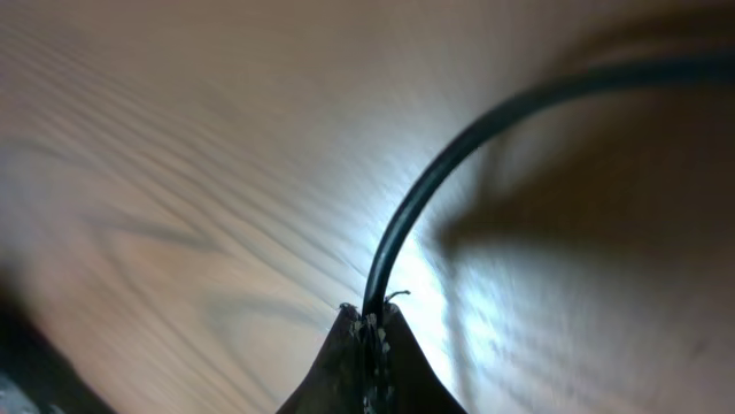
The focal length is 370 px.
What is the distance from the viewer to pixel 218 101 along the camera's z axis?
0.429 ft

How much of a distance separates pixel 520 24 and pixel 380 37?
0.034m

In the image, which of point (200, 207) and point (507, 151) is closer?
point (507, 151)

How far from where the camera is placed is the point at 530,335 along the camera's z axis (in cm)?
10.3

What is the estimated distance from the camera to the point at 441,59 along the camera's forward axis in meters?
0.092

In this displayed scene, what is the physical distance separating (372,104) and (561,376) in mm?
92

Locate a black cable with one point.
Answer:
(459, 150)

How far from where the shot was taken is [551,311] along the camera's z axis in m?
0.098

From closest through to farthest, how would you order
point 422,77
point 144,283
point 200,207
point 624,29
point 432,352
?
point 624,29
point 422,77
point 432,352
point 200,207
point 144,283

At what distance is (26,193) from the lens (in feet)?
0.755

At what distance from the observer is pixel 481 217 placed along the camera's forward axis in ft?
0.326

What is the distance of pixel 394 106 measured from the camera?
10.1 centimetres

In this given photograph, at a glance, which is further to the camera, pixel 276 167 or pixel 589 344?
pixel 276 167

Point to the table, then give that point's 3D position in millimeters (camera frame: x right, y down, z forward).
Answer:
[172, 138], at (-77, -27, 148)

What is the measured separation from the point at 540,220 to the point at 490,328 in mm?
36

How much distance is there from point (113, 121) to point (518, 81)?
16.7 centimetres

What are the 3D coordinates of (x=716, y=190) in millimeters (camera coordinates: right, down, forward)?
(71, -3, 75)

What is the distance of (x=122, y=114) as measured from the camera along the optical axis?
0.524ft

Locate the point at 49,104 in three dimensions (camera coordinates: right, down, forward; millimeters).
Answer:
(-158, -51, 185)
